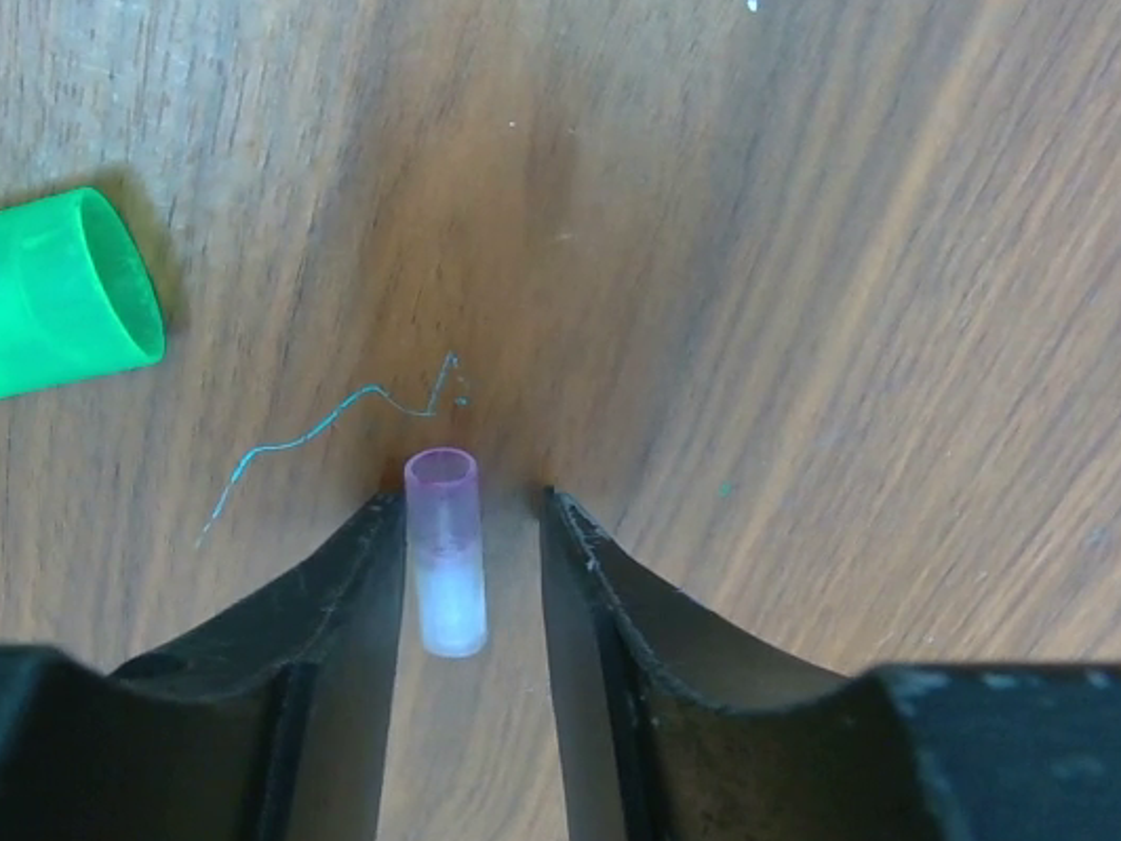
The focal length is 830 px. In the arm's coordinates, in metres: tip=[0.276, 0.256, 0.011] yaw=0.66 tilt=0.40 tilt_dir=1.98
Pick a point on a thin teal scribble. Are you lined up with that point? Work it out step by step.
Thin teal scribble: at (325, 424)
Going straight down, the gripper lands at: (466, 504)
Error right in the image ≈ -0.024 m
Error up in the image ≈ 0.016 m
Image right, in the arm's axes = (cos(yaw), sin(yaw)) = (cos(0.66), sin(0.66)) = (0.790, 0.613)
Image up, in the arm's axes = (-sin(yaw), cos(yaw)) = (-0.613, 0.790)
Move = error right × image right + error up × image up = -0.024 × (0.790, 0.613) + 0.016 × (-0.613, 0.790) = (-0.029, -0.002) m
Target = tip + move = (0.276, 0.256) + (-0.029, -0.002) = (0.247, 0.254) m
Length of the move = √((-0.029)² + (-0.002)²) = 0.029 m
Lined up (within 0.02 m)? 0.029 ≥ 0.02, so no
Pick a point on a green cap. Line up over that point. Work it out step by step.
Green cap: at (20, 296)
Going straight down, the gripper lands at: (466, 504)
Error right in the image ≈ -0.062 m
Error up in the image ≈ 0.047 m
Image right, in the arm's axes = (cos(yaw), sin(yaw)) = (cos(0.66), sin(0.66)) = (0.790, 0.613)
Image up, in the arm's axes = (-sin(yaw), cos(yaw)) = (-0.613, 0.790)
Move = error right × image right + error up × image up = -0.062 × (0.790, 0.613) + 0.047 × (-0.613, 0.790) = (-0.078, -0.001) m
Target = tip + move = (0.276, 0.256) + (-0.078, -0.001) = (0.198, 0.255) m
Length of the move = √((-0.078)² + (-0.001)²) = 0.078 m
Lined up before the move (within 0.02 m)? 0.078 ≥ 0.02, so no
